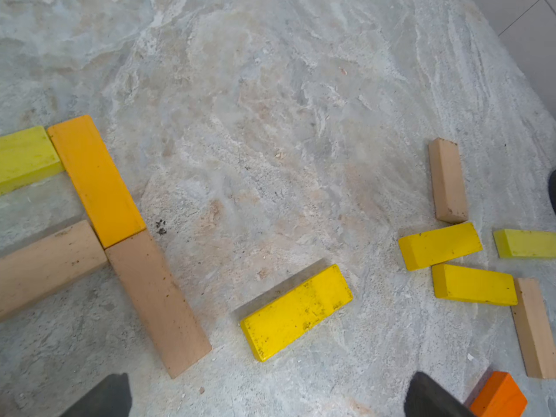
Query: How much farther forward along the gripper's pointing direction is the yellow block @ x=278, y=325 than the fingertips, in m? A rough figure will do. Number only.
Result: 0.09
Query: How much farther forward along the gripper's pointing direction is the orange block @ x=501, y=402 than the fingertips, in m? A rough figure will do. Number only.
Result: 0.09
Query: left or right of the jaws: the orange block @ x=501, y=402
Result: right
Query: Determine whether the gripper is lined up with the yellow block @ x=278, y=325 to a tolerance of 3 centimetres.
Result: nope
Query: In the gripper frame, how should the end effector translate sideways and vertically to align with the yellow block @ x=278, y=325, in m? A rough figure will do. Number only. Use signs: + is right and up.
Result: (0.01, -0.07)
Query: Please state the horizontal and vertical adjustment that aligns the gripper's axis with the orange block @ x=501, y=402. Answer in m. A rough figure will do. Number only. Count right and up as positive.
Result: (0.20, -0.16)
